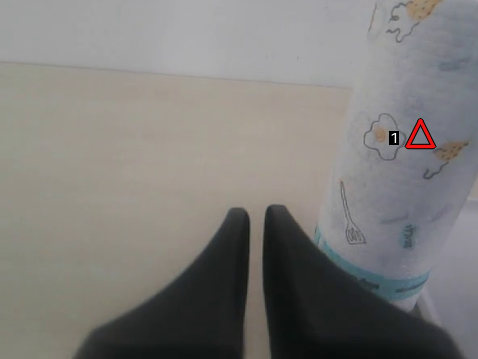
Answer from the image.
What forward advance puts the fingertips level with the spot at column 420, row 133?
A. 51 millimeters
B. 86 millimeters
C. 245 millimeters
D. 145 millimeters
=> B
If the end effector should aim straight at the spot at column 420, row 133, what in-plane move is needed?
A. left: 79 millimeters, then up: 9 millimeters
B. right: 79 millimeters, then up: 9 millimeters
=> B
